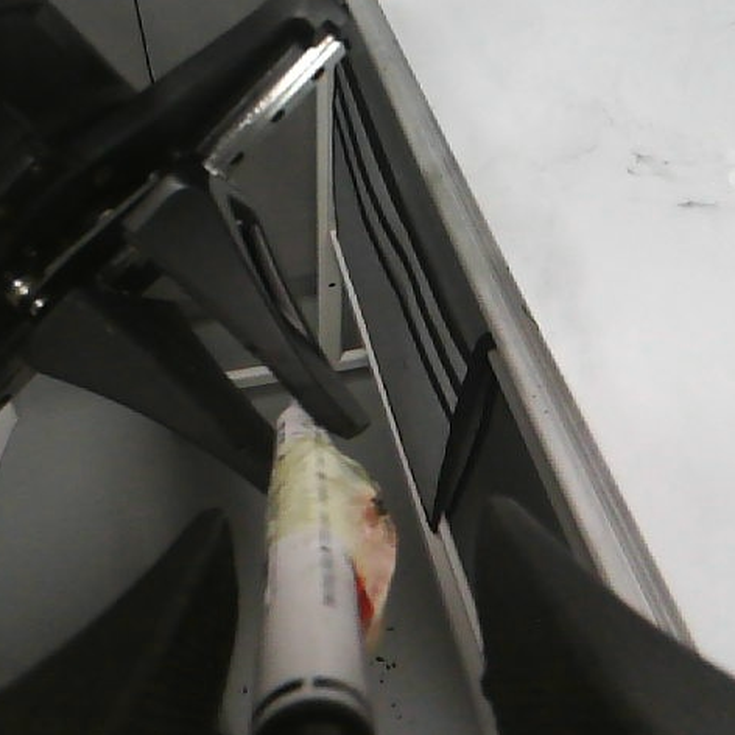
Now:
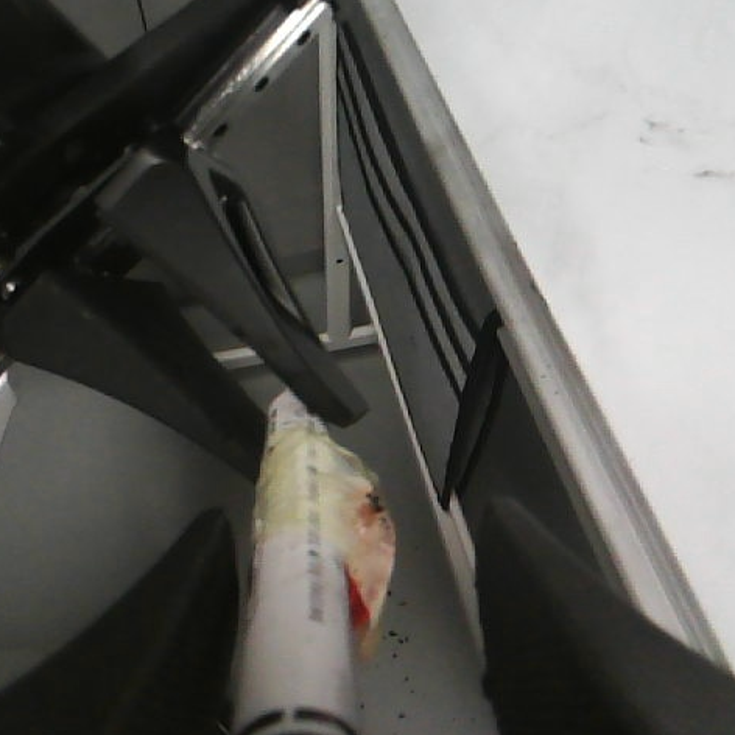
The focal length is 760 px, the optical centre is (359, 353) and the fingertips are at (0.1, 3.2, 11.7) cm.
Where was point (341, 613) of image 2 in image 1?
[350, 601]
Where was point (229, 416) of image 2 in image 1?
[240, 428]
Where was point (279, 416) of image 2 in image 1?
[288, 427]
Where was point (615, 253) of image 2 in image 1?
[603, 278]
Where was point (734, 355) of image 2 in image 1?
[715, 377]
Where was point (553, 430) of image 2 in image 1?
[542, 447]
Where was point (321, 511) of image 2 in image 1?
[330, 512]
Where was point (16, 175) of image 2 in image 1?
[47, 202]
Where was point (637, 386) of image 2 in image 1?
[623, 406]
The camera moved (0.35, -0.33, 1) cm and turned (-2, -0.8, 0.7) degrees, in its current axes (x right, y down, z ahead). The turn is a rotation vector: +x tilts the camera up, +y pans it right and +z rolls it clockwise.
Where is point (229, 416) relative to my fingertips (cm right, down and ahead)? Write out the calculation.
Same point in image 1: (240, 428)
Lens distortion: small
Without the rotation = (240, 428) rotated by (2, 0.8, -0.7) degrees = (252, 403)
Shift in x = 252 - 229 = 23 px
Pixels from centre = 252 - 359 = -107 px
Depth = (focal length * move right - pixels from centre * move ahead) / shift = (760 * 0.35 - (-107) * 1) / 23 = (266 - (-107)) / 23 = 373 / 23 = 16.2 cm
Right of the camera = (x - centre x) * depth / focal length = (229 - 359) * 16.2 / 760 = -2.8 cm
Down from the camera = (y - centre y) * depth / focal length = (416 - 353) * 16.2 / 760 = 1.3 cm
Offset = (right, down, depth) - fingertips = (-2.8, 1.3, 16.2) - (0.1, 3.2, 11.7) = (-2.9, -1.9, 4.5) cm
If I closed now, would that point be between the fingertips? no
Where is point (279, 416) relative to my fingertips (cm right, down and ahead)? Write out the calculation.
Same point in image 1: (288, 427)
Lens distortion: small
Without the rotation = (288, 427) rotated by (2, 0.8, -0.7) degrees = (300, 401)
Shift in x = 300 - 279 = 21 px
Pixels from centre = 300 - 359 = -59 px
Depth = (focal length * move right - pixels from centre * move ahead) / shift = (760 * 0.35 - (-59) * 1) / 21 = (266 - (-59)) / 21 = 325 / 21 = 15.5 cm
Right of the camera = (x - centre x) * depth / focal length = (279 - 359) * 15.5 / 760 = -1.6 cm
Down from the camera = (y - centre y) * depth / focal length = (416 - 353) * 15.5 / 760 = 1.3 cm
Offset = (right, down, depth) - fingertips = (-1.6, 1.3, 15.5) - (0.1, 3.2, 11.7) = (-1.7, -1.9, 3.8) cm
If I closed now, would that point be between the fingertips? no
